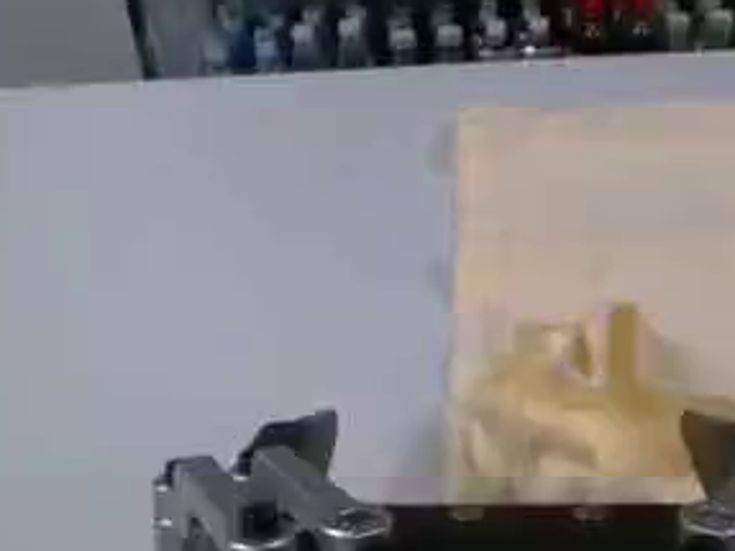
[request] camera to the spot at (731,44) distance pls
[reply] 1.309m
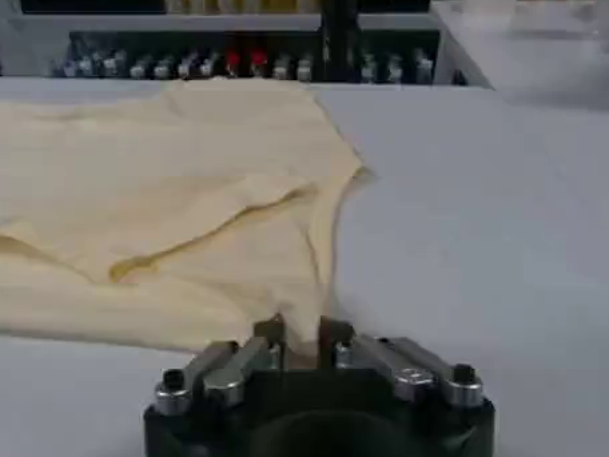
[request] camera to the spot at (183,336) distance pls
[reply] 0.231m
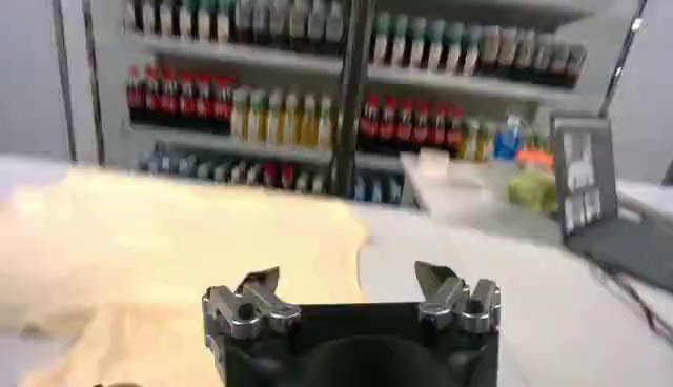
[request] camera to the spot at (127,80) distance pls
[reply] 1.394m
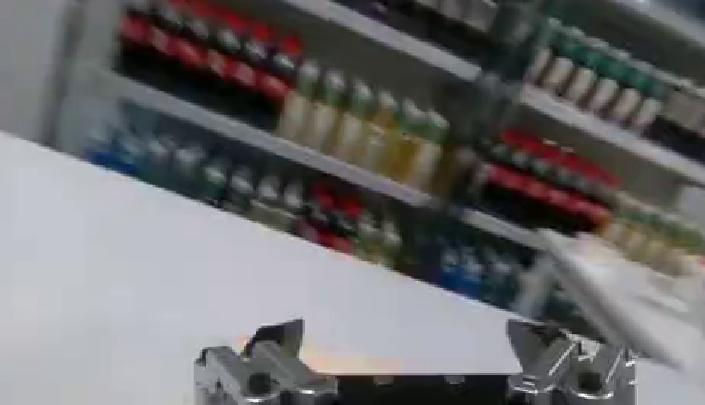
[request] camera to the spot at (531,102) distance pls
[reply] 1.341m
